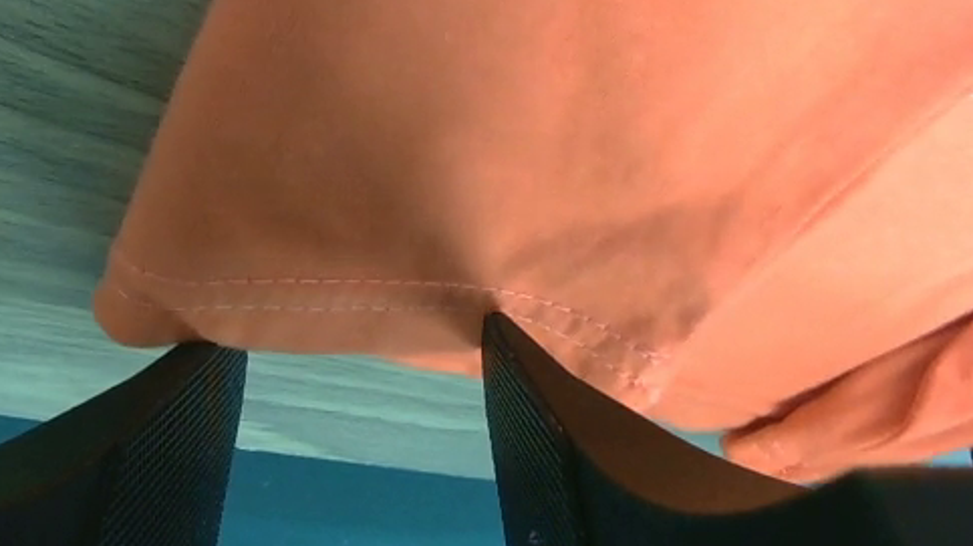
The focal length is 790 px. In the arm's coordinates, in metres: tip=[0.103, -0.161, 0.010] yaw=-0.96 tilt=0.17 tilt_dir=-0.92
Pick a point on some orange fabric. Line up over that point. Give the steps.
Orange fabric: pixel (623, 45)
Going straight down, the gripper lands at: (359, 323)
Error right in the image ≈ 0.039 m
Error up in the image ≈ 0.059 m
Image right, in the arm's axes = (cos(yaw), sin(yaw)) = (cos(-0.96), sin(-0.96)) = (0.574, -0.819)
Image up, in the arm's axes = (-sin(yaw), cos(yaw)) = (0.819, 0.574)
Move = error right × image right + error up × image up = 0.039 × (0.574, -0.819) + 0.059 × (0.819, 0.574) = (0.071, 0.002) m
New position = tip + move = (0.103, -0.161) + (0.071, 0.002) = (0.174, -0.159) m
Length of the move = √(0.071² + 0.002²) = 0.071 m
Lined up already (within 0.02 m)? 0.071 ≥ 0.02, so no
